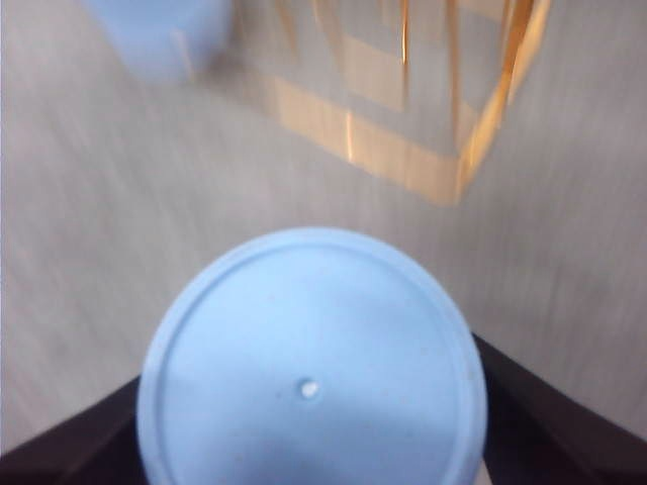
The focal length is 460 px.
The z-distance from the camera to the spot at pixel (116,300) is 28 cm.
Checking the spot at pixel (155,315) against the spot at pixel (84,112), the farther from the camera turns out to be the spot at pixel (84,112).
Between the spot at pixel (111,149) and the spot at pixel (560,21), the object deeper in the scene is the spot at pixel (111,149).
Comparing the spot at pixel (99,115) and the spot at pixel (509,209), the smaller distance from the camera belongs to the spot at pixel (509,209).
